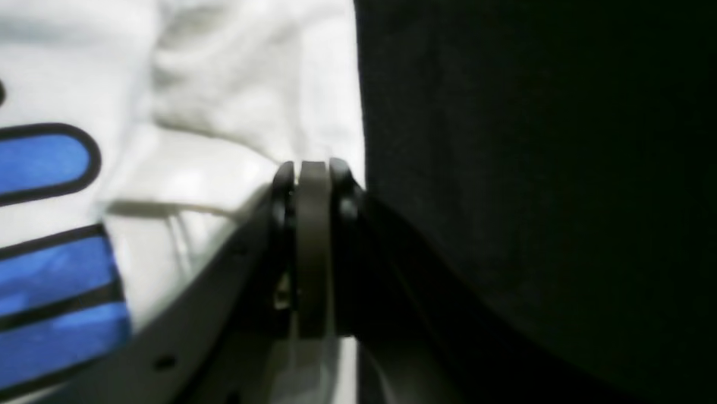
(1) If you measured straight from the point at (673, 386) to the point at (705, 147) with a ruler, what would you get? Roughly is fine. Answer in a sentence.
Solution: The Euclidean distance from the point at (673, 386) to the point at (705, 147) measures 106 millimetres.
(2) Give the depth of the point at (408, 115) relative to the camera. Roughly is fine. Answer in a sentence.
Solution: The estimated depth of the point at (408, 115) from the camera is 148 millimetres.
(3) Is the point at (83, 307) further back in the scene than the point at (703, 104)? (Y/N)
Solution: N
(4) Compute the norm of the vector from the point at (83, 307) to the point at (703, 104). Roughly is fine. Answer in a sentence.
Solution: Between the point at (83, 307) and the point at (703, 104), the distance is 259 millimetres.
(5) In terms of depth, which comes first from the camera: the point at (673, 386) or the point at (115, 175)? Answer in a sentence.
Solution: Of the point at (115, 175) and the point at (673, 386), the one nearer the lens is the point at (115, 175).
